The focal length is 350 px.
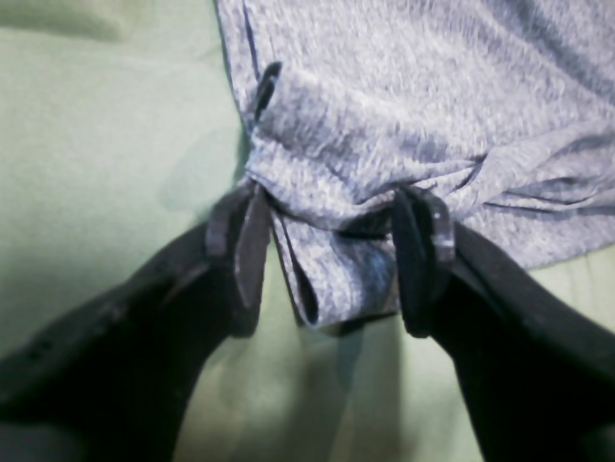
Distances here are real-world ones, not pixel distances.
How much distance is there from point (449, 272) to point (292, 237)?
52mm

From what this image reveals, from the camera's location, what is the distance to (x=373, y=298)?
0.115 meters

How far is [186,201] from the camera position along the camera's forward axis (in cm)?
11.1

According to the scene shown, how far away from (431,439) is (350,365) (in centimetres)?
4.6

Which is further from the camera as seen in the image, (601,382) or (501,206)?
(501,206)

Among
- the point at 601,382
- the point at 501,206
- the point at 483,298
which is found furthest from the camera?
the point at 501,206

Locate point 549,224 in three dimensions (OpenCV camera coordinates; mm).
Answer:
(122, -3, 166)

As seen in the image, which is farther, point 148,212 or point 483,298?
point 148,212

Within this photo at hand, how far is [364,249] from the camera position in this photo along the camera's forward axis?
0.121 m

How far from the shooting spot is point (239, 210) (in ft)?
0.286

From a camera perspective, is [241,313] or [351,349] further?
[351,349]

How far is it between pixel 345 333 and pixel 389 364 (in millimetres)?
22

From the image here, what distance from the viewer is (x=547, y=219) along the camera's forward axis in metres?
0.167

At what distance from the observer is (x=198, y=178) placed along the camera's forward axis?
0.373 feet

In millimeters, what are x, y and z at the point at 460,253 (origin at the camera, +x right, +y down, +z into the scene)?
(36, 5, 79)

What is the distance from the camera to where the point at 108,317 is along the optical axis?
0.207 feet

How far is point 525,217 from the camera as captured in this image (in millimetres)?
161

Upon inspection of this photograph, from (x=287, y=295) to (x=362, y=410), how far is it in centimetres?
5.1

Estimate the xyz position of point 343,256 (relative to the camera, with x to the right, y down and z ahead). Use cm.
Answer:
(1.2, 0.9, 11.7)

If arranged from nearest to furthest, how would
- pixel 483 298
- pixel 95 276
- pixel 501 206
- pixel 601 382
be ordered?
pixel 601 382, pixel 483 298, pixel 95 276, pixel 501 206

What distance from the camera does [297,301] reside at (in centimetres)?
11.2

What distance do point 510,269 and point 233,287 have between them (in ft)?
0.204

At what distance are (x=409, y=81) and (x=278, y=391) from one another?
0.135m
